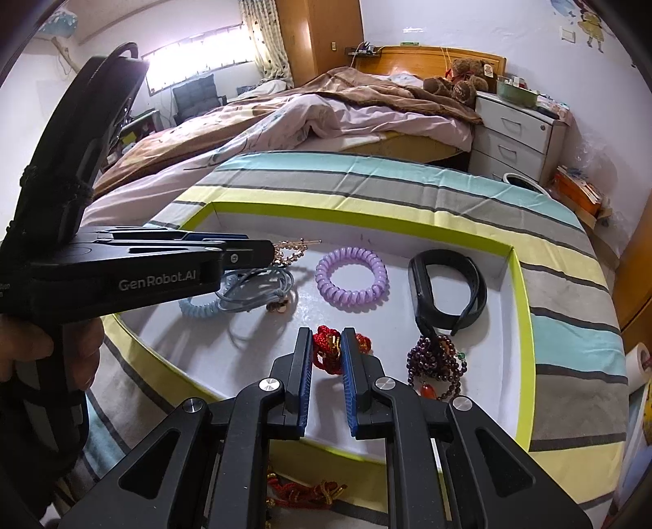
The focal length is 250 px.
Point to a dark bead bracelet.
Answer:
(436,362)

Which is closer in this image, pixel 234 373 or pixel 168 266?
pixel 168 266

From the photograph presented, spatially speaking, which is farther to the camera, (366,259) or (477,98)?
(477,98)

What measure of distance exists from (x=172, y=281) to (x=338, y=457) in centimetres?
11.4

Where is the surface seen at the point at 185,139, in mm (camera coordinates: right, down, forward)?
(-649, -627, 919)

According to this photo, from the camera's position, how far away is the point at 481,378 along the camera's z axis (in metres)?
0.12

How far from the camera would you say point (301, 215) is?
207 millimetres

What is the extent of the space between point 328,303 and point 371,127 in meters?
0.84

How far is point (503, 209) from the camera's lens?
0.745 feet

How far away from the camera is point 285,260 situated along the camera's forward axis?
19.6 centimetres

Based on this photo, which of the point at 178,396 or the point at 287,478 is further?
the point at 178,396

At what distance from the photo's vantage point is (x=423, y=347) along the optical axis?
0.397 ft

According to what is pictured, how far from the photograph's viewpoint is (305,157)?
35.4cm

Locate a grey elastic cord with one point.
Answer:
(261, 291)

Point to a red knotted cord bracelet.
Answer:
(326,351)

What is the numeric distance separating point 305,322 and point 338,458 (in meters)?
0.09

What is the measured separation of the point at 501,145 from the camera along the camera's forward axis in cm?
81.7

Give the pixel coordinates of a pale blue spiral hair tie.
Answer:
(199, 307)

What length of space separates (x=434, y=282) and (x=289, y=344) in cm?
11.2

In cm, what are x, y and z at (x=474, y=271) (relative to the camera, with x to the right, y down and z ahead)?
(10.7, -0.1, 15.6)

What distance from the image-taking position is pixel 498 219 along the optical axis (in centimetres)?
21.7
